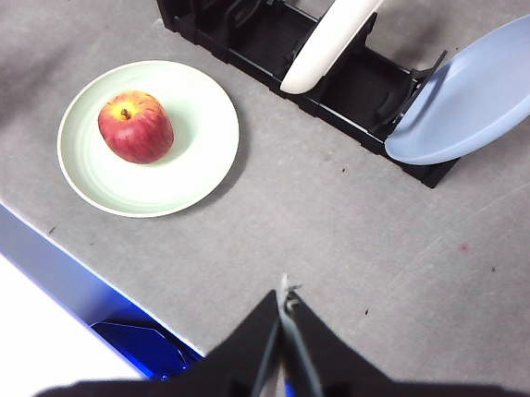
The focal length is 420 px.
Q1. What is the distance between the plate at [120, 186] and the apple at [134, 124], measured point to point?
A1. 8.2 centimeters

Q2. Does the width of the plate at [120, 186] exceed 41 centimeters?
A2. no

Q3. How wide does the hand have to open to take the apple at [134, 124]?
A3. 6.8 centimeters

